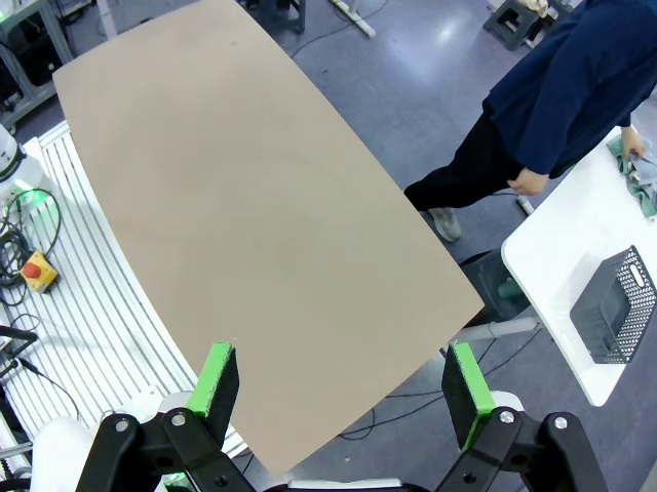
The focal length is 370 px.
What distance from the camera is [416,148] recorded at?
1.99m

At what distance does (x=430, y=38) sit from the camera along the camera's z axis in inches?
91.84

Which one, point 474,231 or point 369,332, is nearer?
point 369,332

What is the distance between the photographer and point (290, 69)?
896 millimetres

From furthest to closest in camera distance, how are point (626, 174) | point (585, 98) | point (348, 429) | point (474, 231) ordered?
point (474, 231) > point (348, 429) > point (626, 174) > point (585, 98)

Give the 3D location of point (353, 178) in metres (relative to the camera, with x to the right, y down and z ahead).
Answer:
(0.054, -0.171, 0.838)

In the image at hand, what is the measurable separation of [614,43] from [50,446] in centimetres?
123.9

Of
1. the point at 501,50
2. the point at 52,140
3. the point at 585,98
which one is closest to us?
the point at 585,98

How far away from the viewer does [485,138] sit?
104.6 cm

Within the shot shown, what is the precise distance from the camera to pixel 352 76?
6.755 feet

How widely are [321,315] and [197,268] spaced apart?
26.7 centimetres

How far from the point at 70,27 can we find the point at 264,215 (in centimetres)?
248.0

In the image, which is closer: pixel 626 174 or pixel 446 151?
pixel 626 174

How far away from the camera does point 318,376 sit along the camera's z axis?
2.304 feet

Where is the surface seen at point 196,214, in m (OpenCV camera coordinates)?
(-0.279, -0.082, 0.744)

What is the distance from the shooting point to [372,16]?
2.28 meters

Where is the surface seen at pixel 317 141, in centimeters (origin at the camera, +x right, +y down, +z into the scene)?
(-2.9, -26.2, 84.6)

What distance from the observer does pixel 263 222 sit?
768 mm

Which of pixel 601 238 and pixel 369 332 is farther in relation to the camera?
pixel 601 238

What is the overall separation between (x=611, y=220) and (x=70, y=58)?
8.612ft

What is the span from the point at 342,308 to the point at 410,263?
18.4cm

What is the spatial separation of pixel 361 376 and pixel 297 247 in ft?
0.97

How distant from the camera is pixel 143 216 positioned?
72.0cm
